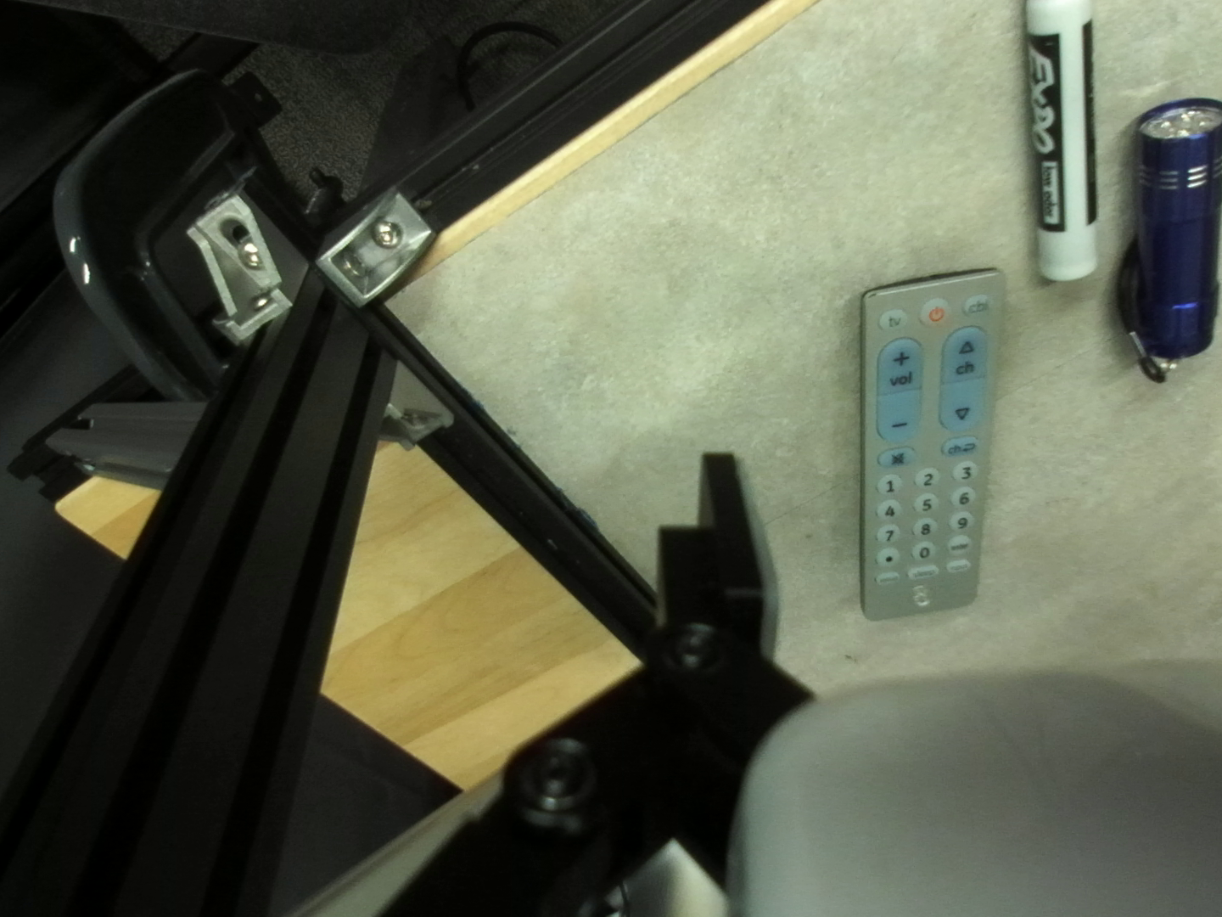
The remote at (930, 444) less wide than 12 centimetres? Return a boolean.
true
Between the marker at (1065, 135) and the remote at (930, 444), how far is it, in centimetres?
about 11.2 centimetres
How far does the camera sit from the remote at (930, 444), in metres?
about 0.335 metres
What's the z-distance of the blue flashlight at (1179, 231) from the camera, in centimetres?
about 29.4 centimetres
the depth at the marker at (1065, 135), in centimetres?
about 27.6 centimetres
